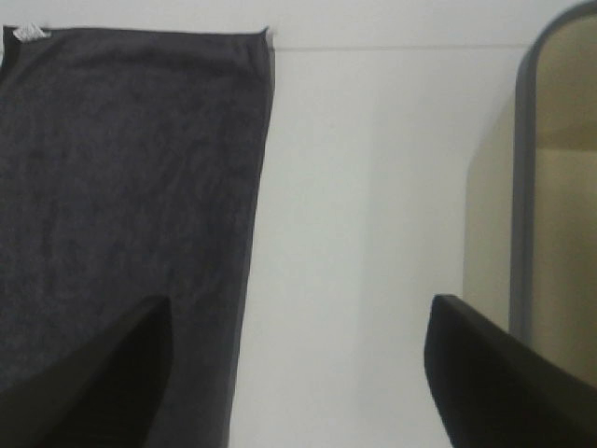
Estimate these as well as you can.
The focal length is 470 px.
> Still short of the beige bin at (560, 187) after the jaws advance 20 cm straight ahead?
Yes
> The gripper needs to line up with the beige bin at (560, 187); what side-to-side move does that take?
Right by 24.7 cm
